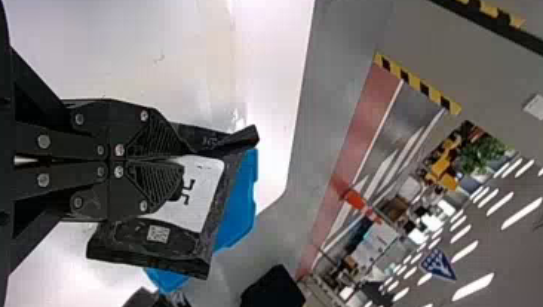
The extra depth of point (313, 149) over point (89, 24) is 2.80 meters.
The extra depth of point (306, 214) over point (512, 143) is 2.33 meters.
The extra depth of point (439, 286) over point (384, 54) is 3.75 meters.
